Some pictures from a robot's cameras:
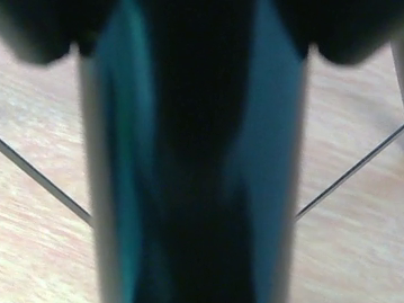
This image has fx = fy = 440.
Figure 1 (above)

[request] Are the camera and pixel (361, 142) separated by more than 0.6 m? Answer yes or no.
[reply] no
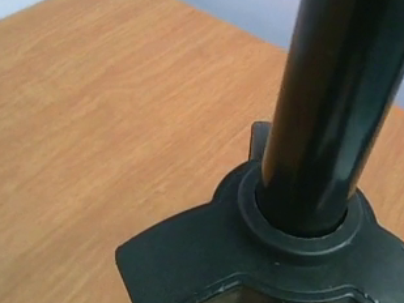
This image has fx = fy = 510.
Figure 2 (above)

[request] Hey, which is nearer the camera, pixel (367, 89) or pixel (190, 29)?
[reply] Of the two, pixel (367, 89) and pixel (190, 29), the one nearest the camera is pixel (367, 89).
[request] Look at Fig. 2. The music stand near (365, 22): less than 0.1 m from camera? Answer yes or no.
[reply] yes
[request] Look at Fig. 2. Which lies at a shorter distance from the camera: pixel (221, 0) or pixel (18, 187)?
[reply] Of pixel (221, 0) and pixel (18, 187), the lower depth value goes to pixel (18, 187).
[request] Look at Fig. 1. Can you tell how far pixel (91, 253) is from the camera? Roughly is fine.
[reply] The range from the camera to pixel (91, 253) is 0.26 m.
